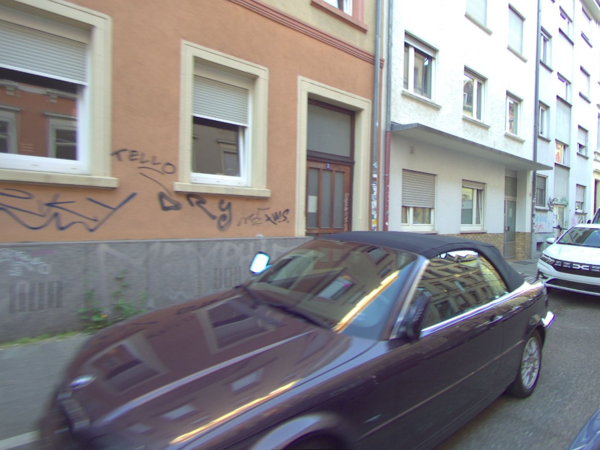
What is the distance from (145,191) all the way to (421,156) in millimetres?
6275

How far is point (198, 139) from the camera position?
9492mm

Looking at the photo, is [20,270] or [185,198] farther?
[185,198]

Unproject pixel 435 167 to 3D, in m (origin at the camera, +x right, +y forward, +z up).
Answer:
(3.36, 9.08, 1.36)

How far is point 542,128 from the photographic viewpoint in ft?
47.3

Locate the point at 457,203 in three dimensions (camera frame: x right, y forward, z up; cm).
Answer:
(419, 975, 55)

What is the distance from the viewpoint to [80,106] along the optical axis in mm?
4671

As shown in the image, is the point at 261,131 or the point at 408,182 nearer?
the point at 261,131

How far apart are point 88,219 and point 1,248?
837 millimetres

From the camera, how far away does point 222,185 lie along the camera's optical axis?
5.46 m

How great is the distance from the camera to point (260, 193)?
589cm

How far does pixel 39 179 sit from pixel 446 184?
8.45 metres

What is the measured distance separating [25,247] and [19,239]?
0.12 metres

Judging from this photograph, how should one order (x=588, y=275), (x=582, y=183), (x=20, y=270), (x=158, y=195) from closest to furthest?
(x=20, y=270)
(x=158, y=195)
(x=588, y=275)
(x=582, y=183)

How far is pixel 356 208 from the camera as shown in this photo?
752 cm

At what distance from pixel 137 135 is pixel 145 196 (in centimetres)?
74

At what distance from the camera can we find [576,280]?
690 centimetres

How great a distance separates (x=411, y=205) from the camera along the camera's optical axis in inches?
342

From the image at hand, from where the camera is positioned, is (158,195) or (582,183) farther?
(582,183)

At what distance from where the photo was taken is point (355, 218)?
24.7 feet

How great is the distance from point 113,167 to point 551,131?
15.8 metres

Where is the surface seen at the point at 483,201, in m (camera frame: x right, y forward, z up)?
(5.56, 11.06, 0.69)

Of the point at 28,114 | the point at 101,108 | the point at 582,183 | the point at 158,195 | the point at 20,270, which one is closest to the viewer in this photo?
the point at 20,270
